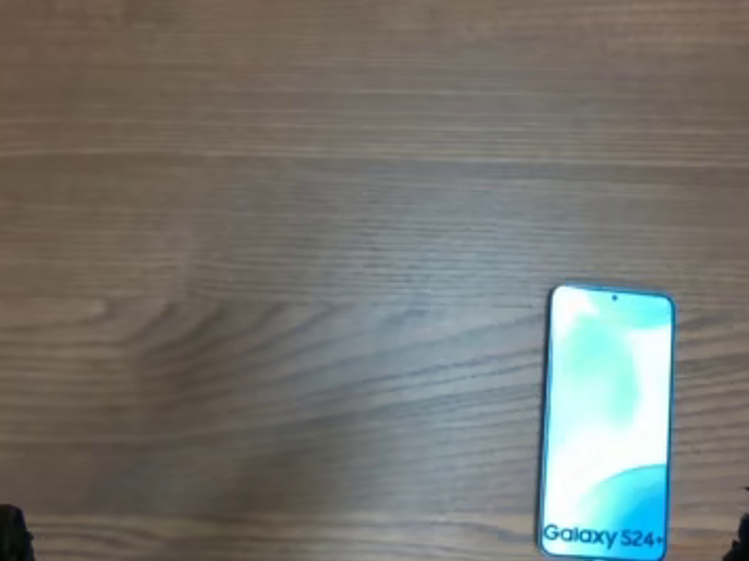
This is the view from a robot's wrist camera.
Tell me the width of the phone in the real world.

7.4 cm

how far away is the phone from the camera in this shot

40.8 cm

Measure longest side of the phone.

15.8 cm

